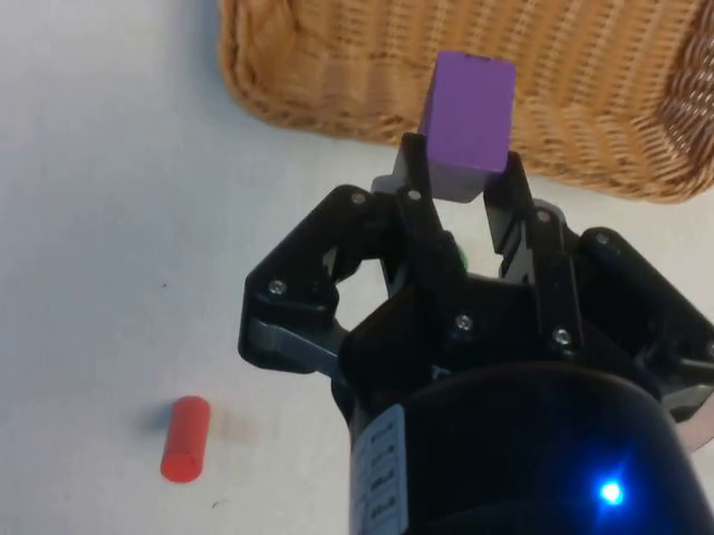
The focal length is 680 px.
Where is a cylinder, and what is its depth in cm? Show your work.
Pixel: (184, 439)
Opposite edges: (179, 483), (193, 396)
Apparent size = √((193 − 179)² + (483 − 396)²) = 88 px
Real size ≈ 6.6 cm
Distance = focal length × real size ÷ apparent size = 680 × 6.6 ÷ 88 = 51.0 cm
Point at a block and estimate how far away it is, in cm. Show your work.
Pixel: (469, 110)
Opposite edges: (454, 201), (478, 56)
Apparent size = √((478 − 454)² + (201 − 56)²) = 147 px
Real size ≈ 4.7 cm
Distance = focal length × real size ÷ apparent size = 680 × 4.7 ÷ 147 = 21.7 cm
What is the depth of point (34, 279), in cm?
45.0
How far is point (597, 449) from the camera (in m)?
0.108
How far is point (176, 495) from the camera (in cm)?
57.2
